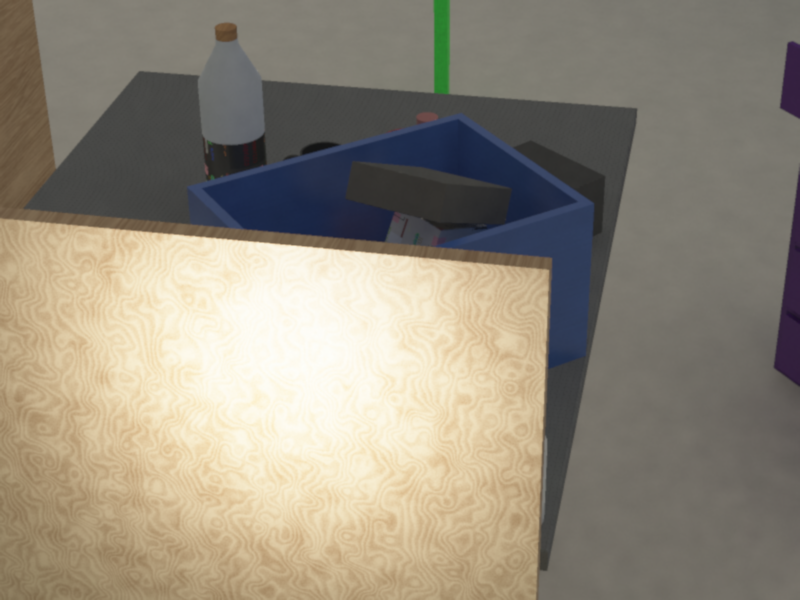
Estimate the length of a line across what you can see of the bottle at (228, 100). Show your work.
Physical size ≈ 8.5 cm
Edges: (200, 103), (262, 98)
Size in pixels = √((262 - 200)² + (103 - 98)²) = 62 px
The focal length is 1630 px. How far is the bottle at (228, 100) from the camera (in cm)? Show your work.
Depth = focal length × physical size / size in pixels = 1630 × 8.5 / 62 = 223.5 cm
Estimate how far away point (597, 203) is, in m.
2.315
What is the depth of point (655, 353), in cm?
329.2
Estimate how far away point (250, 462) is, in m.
1.527
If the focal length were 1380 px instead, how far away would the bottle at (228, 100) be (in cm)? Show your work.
Depth = focal length × physical size / size in pixels = 1380 × 8.5 / 62 = 189.2 cm
